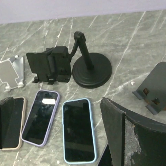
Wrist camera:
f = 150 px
**Question:** How far does the camera sit from the grey stand located at (163, 84)?
[a] 62.8 cm
[b] 29.5 cm
[c] 13.9 cm
**Answer:** b

**Question:** The grey stand located at (163, 84), left or right of the fingertips, and how much?
[a] 20.5 cm to the left
[b] 20.5 cm to the right
**Answer:** b

